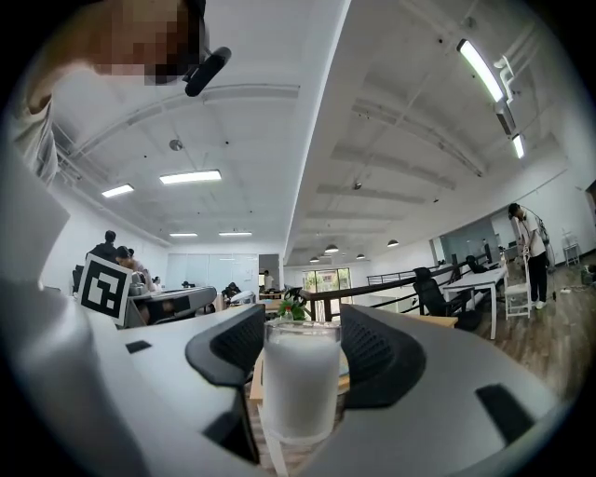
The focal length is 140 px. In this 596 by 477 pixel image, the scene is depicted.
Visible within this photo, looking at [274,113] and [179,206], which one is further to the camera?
[179,206]

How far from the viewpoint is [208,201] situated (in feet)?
13.401

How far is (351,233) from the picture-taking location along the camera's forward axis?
6.833 m

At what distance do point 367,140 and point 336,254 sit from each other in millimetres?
6026

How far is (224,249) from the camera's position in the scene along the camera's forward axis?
571.2 centimetres

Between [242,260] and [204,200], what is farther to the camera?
[242,260]

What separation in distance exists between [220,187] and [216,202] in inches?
33.58

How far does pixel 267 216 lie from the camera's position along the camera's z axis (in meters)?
5.437

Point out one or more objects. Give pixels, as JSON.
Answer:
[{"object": "cup", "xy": [300, 377]}]

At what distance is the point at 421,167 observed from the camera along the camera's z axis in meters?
2.898

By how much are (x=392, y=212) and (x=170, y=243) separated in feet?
33.608

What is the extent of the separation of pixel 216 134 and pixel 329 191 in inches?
125.92

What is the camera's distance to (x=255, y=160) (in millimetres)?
2846

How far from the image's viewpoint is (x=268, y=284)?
19.719 ft

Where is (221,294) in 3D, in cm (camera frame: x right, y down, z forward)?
(-291.8, 211.4, 461.6)

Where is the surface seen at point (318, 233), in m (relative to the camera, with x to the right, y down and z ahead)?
(0.890, -0.199, 6.733)

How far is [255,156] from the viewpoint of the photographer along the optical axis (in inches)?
108.16

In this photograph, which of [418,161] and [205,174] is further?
[418,161]
